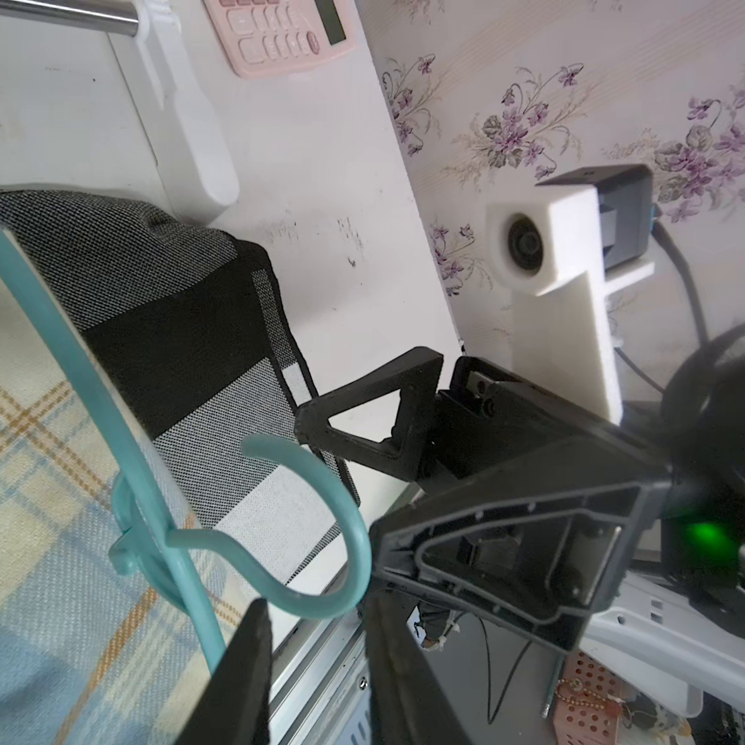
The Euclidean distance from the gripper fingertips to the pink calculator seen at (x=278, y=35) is 17.4 inches.
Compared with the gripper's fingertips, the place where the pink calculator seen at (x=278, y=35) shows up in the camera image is higher.
